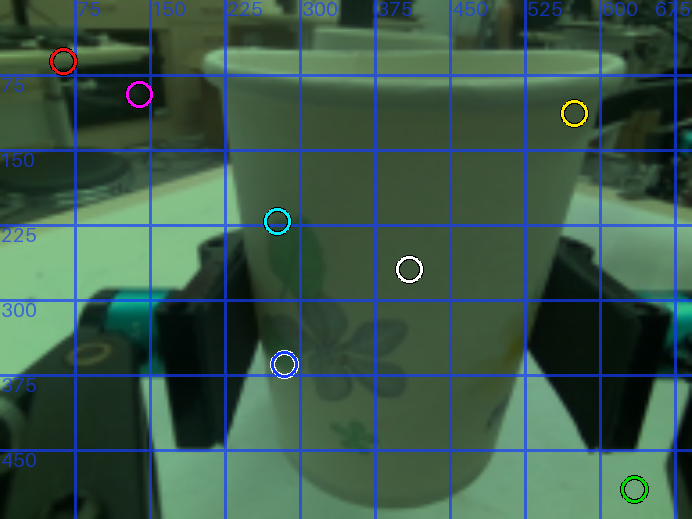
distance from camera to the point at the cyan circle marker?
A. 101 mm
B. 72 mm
B. 72 mm
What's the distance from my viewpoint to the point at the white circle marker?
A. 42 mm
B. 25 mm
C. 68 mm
C. 68 mm
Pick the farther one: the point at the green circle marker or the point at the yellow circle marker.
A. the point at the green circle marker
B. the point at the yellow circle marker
A. the point at the green circle marker
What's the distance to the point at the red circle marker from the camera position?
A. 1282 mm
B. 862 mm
A. 1282 mm
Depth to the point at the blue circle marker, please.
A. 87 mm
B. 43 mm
A. 87 mm
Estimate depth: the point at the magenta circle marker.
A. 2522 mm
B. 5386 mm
A. 2522 mm
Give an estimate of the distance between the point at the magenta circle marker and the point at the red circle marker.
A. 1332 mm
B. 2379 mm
A. 1332 mm
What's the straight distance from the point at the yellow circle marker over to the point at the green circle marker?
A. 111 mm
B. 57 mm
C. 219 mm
C. 219 mm
